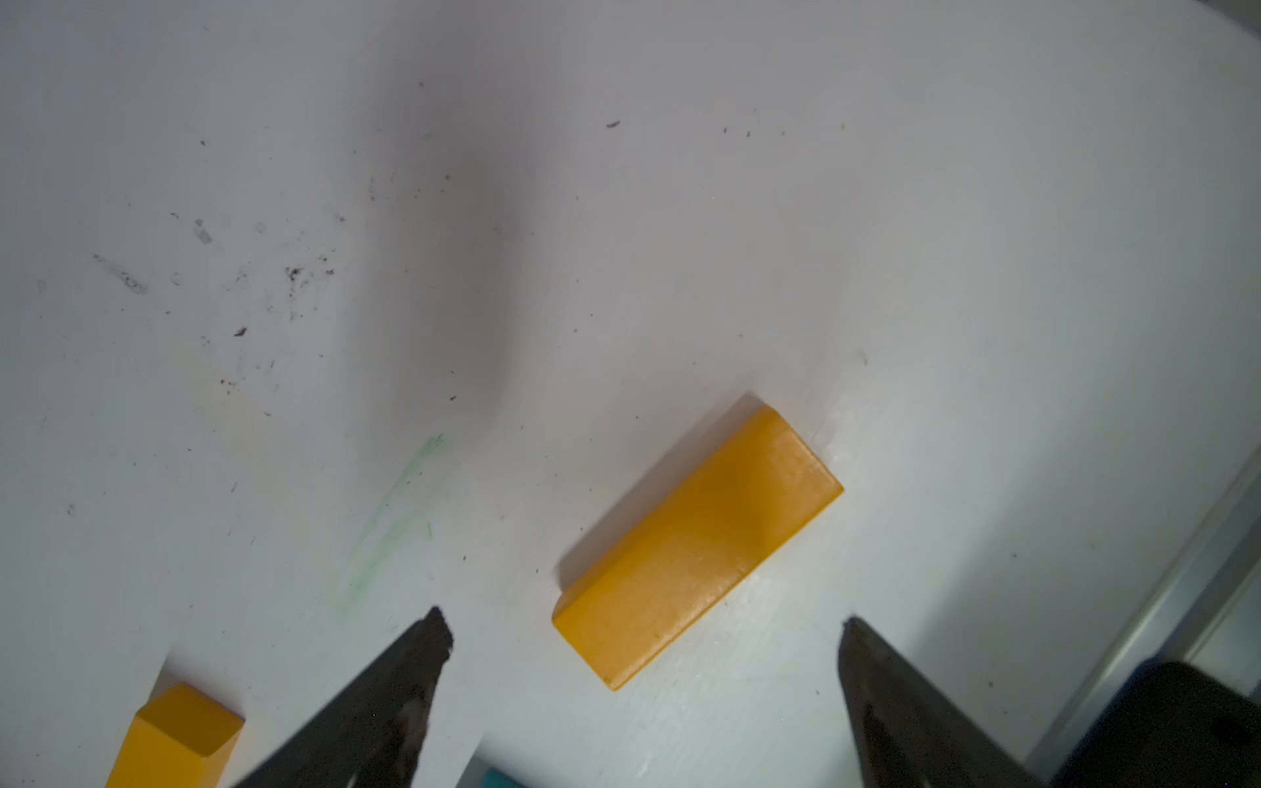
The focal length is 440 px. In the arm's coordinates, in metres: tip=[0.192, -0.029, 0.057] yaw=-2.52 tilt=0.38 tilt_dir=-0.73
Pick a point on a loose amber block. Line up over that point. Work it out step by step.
Loose amber block: at (695, 546)
Where the gripper would land: (643, 554)
Gap right in the image ≈ 0.017 m
Gap up in the image ≈ 0.003 m
Image right, in the arm's axes = (cos(yaw), sin(yaw)) = (cos(-2.52), sin(-2.52)) = (-0.813, -0.582)
Image up, in the arm's axes = (-sin(yaw), cos(yaw)) = (0.582, -0.813)
Move = gap right * image right + gap up * image up = 0.017 * (-0.813, -0.582) + 0.003 * (0.582, -0.813) = (-0.012, -0.012) m
New position = tip + move = (0.192, -0.029) + (-0.012, -0.012) = (0.180, -0.041) m
Length of the move = sqrt((-0.012)^2 + (-0.012)^2) = 0.017 m
Lined up before the move (within 0.02 m)? 0.017 < 0.02, so yes
